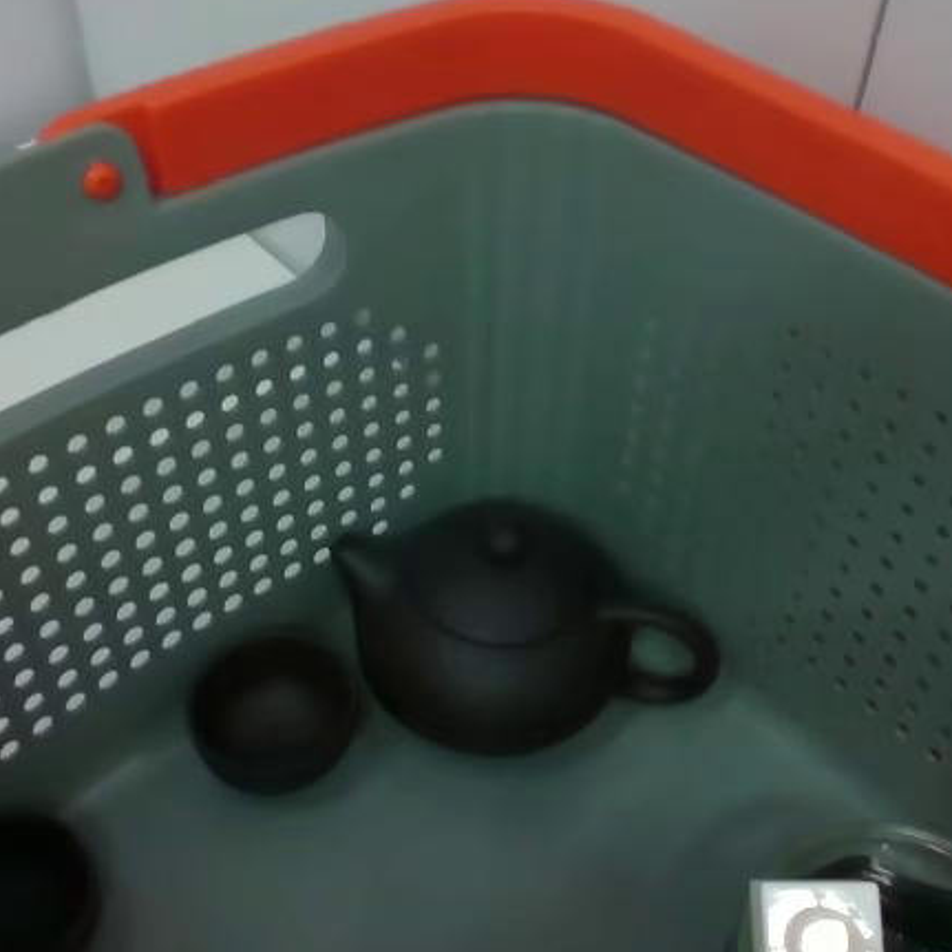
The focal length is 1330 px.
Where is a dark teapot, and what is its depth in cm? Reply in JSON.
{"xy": [498, 621], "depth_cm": 37.0}
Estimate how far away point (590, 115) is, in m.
0.331
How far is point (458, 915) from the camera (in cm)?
35.7
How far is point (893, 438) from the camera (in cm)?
31.6
